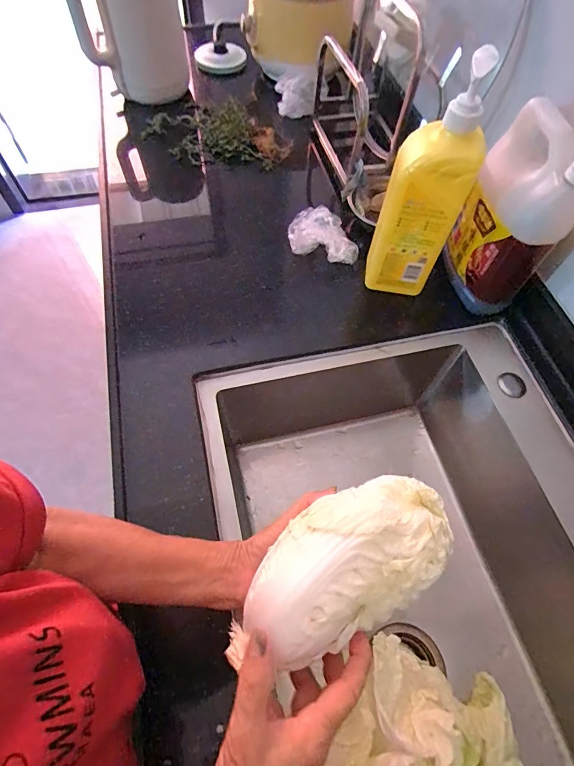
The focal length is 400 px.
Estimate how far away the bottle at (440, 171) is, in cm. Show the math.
Edge pixels: (492, 44), (375, 290)
True size ~ 32.5 cm
Size in pixels = sqrt((492 - 375)**2 + (290 - 44)**2) = 272 px
Distance = focal length * true size / size in pixels = 400 * 32.5 / 272 = 47.8 cm
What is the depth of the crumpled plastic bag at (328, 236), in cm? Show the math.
Edge pixels: (290, 246), (358, 247)
True size ~ 10.5 cm
Size in pixels = sqrt((358 - 290)**2 + (247 - 246)**2) = 68 px
Distance = focal length * true size / size in pixels = 400 * 10.5 / 68 = 61.8 cm
